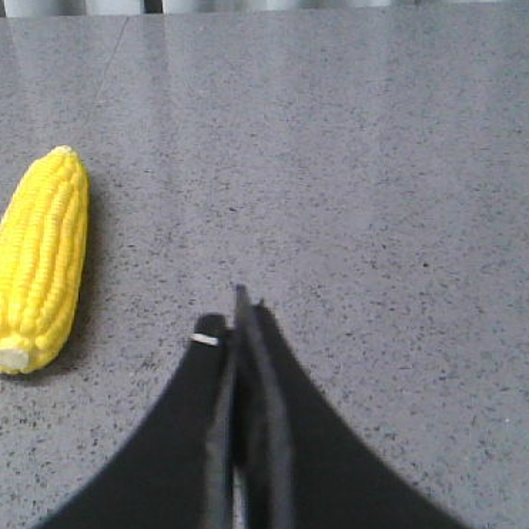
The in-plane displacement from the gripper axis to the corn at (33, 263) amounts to 10 cm left and 10 cm down.
